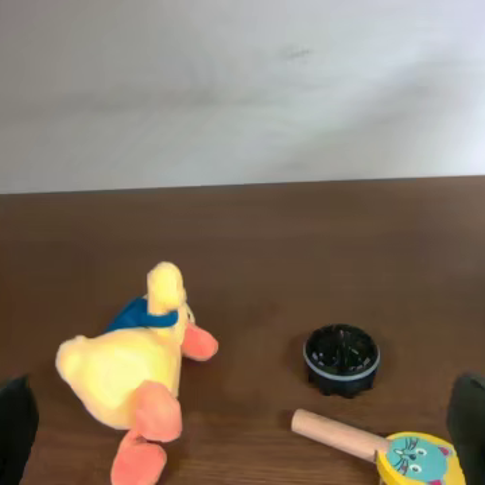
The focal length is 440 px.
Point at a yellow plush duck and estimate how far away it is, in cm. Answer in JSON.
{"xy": [119, 368], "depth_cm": 26.7}
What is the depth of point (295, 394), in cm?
30.7
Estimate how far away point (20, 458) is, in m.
0.090
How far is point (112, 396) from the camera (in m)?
0.264
